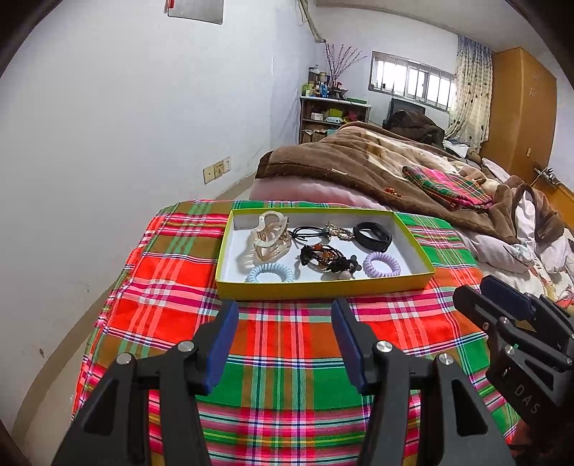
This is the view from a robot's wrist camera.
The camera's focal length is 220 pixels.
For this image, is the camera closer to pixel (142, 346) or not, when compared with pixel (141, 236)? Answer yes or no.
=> Yes
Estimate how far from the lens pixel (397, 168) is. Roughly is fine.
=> The picture puts pixel (397, 168) at a depth of 781 millimeters.
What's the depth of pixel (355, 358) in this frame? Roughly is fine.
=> From the viewpoint of this photo, pixel (355, 358) is 75 millimeters away.
